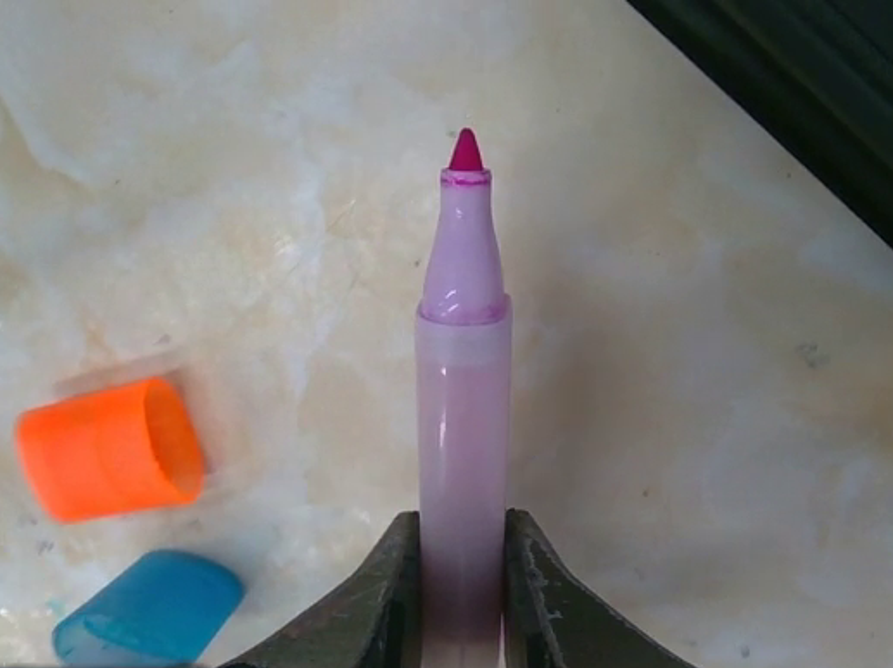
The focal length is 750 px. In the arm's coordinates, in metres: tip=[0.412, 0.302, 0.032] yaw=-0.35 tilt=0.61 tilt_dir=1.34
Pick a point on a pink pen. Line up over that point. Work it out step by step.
Pink pen: at (463, 315)
Where the gripper would land: (467, 522)
Gap right in the image ≈ 0.003 m
Gap up in the image ≈ 0.046 m
Image right, in the arm's axes = (cos(yaw), sin(yaw)) = (cos(-0.35), sin(-0.35)) = (0.939, -0.343)
Image up, in the arm's axes = (-sin(yaw), cos(yaw)) = (0.343, 0.939)
Move = gap right × image right + gap up × image up = 0.003 × (0.939, -0.343) + 0.046 × (0.343, 0.939) = (0.019, 0.042) m
Target = tip + move = (0.412, 0.302) + (0.019, 0.042) = (0.431, 0.344) m
Distance to move = √(0.019² + 0.042²) = 0.046 m
Lined up before moving (within 0.02 m)? 0.046 ≥ 0.02, so no
